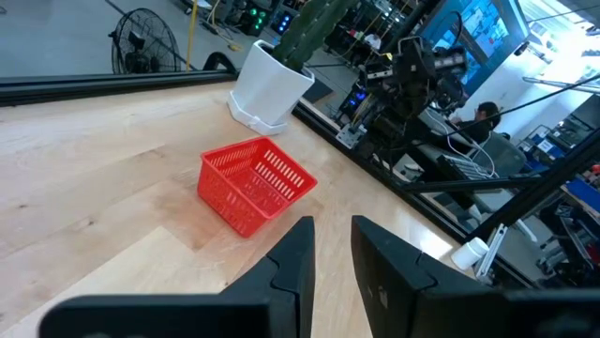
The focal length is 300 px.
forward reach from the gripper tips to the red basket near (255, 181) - 0.342 metres
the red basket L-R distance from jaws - Left 0.084 metres
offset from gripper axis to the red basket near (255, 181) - Left 0.084 metres; down 0.120 metres
